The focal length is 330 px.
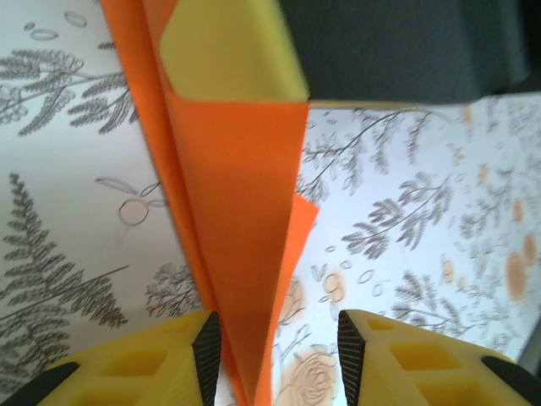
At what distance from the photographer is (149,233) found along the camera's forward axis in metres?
0.10

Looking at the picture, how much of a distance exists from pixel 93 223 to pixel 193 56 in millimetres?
55

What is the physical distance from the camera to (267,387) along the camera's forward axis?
0.388 ft

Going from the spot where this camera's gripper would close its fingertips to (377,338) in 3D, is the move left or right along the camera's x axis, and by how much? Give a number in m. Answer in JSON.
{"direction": "right", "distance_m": 0.021}

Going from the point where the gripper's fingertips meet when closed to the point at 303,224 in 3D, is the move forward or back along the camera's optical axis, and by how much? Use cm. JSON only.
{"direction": "forward", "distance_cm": 4.3}

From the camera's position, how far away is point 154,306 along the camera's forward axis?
0.10m

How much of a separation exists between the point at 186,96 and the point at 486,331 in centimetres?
25.0

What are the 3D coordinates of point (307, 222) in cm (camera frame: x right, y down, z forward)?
(1.4, 0.8, 13.8)

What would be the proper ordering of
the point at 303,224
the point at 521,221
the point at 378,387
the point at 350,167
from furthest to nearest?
the point at 521,221 → the point at 350,167 → the point at 303,224 → the point at 378,387

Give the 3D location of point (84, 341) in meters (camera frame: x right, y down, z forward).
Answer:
(-0.052, 0.038, 0.089)

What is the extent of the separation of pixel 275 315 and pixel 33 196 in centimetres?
8.7

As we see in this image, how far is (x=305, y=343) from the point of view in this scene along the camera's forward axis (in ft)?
0.44

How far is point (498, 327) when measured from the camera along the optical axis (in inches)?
9.31

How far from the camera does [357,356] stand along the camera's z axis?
74mm

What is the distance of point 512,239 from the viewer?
0.27 m

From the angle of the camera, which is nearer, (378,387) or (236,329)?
(378,387)

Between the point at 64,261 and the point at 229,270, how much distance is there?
0.04 metres

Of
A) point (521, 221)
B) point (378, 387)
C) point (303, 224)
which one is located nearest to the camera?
point (378, 387)

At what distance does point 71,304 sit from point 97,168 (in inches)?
1.50

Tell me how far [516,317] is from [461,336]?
3.47 inches

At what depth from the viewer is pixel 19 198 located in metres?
0.08

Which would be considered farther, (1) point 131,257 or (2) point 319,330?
(2) point 319,330

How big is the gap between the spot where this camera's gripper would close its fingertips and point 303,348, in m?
0.05

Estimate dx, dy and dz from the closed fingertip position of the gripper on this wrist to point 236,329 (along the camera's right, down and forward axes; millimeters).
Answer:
(-14, 6, 12)

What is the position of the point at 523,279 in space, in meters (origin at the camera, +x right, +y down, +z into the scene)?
(0.209, 0.063, 0.272)

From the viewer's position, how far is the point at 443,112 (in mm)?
216
